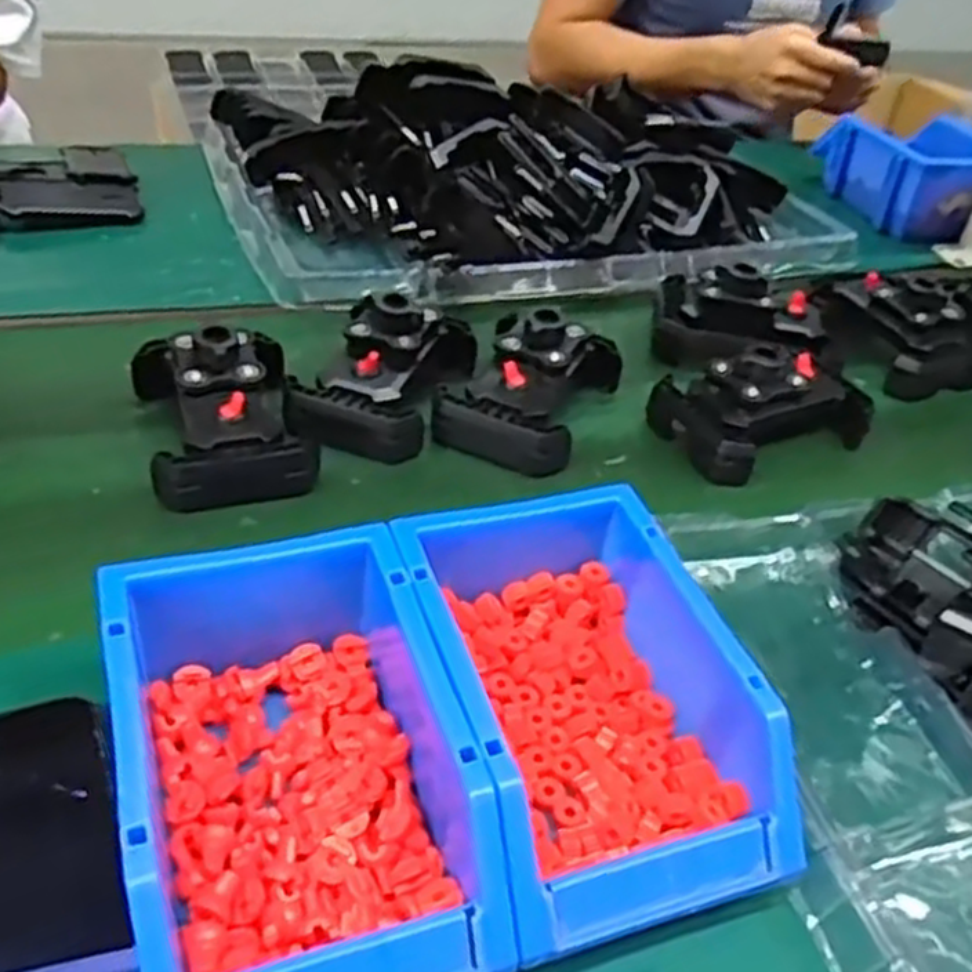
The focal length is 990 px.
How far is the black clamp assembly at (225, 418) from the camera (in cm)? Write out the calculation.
Edge pixels: (208, 326), (243, 504)
Physical span: about 10.8 cm
Span in the image = sqrt((243 - 208)^2 + (504 - 326)^2) = 181 px
Distance = focal length * physical span / span in the image = 990 * 10.8 / 181 = 59.1 cm
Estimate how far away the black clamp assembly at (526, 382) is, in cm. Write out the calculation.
Edge pixels: (558, 310), (464, 454)
Physical span: about 11.2 cm
Span in the image = sqrt((558 - 464)^2 + (454 - 310)^2) = 172 px
Distance = focal length * physical span / span in the image = 990 * 11.2 / 172 = 64.5 cm
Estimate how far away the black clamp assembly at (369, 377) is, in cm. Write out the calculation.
Edge pixels: (427, 306), (331, 448)
Physical span: about 10.9 cm
Span in the image = sqrt((427 - 331)^2 + (448 - 306)^2) = 171 px
Distance = focal length * physical span / span in the image = 990 * 10.9 / 171 = 63.1 cm
